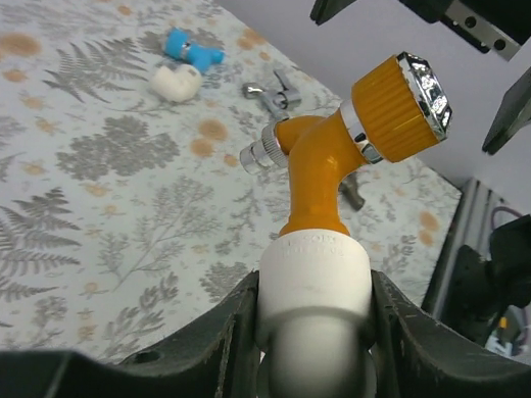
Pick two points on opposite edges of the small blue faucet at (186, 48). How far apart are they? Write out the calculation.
Physical size: about 7.4 cm
Edge pixels: (167, 39), (216, 63)
Apparent size = sqrt((216 - 167)^2 + (63 - 39)^2) = 55 px
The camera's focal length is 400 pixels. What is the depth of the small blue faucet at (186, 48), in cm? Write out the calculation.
Depth = focal length * physical size / apparent size = 400 * 7.4 / 55 = 53.8 cm
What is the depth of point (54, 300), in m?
0.338
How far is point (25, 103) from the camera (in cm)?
42.9
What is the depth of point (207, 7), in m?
0.698
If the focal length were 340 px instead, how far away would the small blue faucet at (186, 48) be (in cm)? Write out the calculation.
Depth = focal length * physical size / apparent size = 340 * 7.4 / 55 = 45.7 cm
